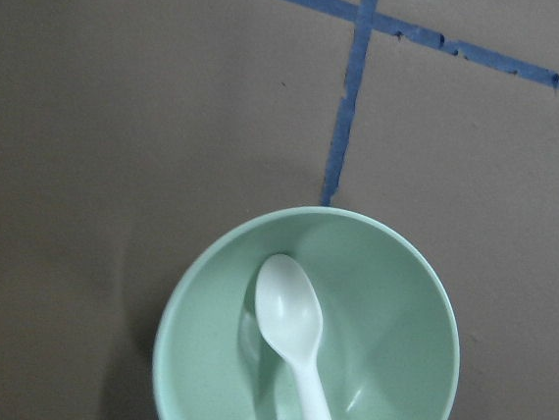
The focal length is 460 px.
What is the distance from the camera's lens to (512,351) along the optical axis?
0.898 ft

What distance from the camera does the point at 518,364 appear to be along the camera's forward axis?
0.901 feet

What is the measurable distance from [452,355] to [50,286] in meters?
0.196

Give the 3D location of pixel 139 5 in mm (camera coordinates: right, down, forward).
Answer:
(-71, -104, 236)

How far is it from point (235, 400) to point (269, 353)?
2.8 centimetres

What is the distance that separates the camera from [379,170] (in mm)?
259

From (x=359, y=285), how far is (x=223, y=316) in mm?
72

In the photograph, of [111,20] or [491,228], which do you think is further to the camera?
[491,228]

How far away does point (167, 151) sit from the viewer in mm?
238

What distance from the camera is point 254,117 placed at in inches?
9.70

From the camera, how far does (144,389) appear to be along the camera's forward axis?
0.768 feet

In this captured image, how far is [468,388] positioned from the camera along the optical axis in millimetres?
268

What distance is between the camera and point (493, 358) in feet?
0.891

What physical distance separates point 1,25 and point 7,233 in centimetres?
10.1

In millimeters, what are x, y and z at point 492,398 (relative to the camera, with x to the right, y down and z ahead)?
(129, 114, 271)

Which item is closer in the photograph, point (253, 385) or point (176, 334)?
point (176, 334)

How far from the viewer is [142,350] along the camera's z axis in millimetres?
234

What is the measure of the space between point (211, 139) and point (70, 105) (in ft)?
0.233

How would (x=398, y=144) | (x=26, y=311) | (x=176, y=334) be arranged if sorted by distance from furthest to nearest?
(x=398, y=144)
(x=26, y=311)
(x=176, y=334)

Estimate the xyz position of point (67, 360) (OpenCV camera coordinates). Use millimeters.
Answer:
(-106, 75, 228)

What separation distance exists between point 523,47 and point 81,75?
0.254 meters

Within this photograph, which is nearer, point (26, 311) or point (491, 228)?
point (26, 311)

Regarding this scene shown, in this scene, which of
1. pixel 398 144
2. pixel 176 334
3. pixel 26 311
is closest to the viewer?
pixel 176 334
